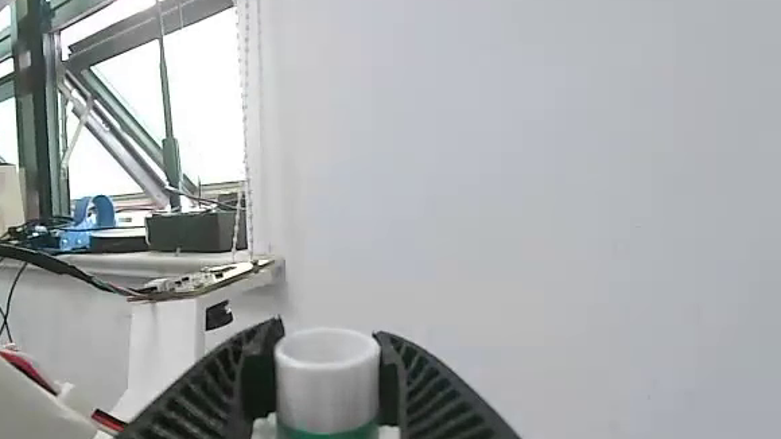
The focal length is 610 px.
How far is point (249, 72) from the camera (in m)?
0.714
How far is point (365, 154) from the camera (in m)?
0.613
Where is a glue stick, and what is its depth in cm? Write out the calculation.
Position in the image: (327, 368)
Edges: (278, 434), (377, 434)
Apparent size = 377 - 278 = 99 px
Physical size ≈ 1.9 cm
Depth = focal length × physical size / apparent size = 610 × 1.9 / 99 = 11.7 cm
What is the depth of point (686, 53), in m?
0.417
